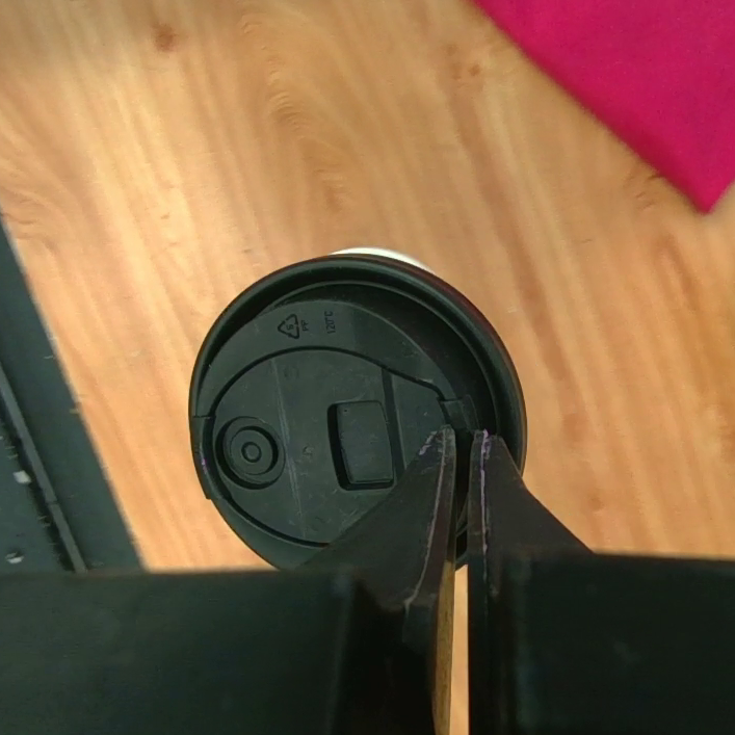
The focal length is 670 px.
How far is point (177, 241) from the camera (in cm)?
37.9
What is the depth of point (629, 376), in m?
0.425
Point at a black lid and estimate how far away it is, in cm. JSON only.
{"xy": [350, 360], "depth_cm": 15.1}
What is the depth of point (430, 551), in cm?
8.2
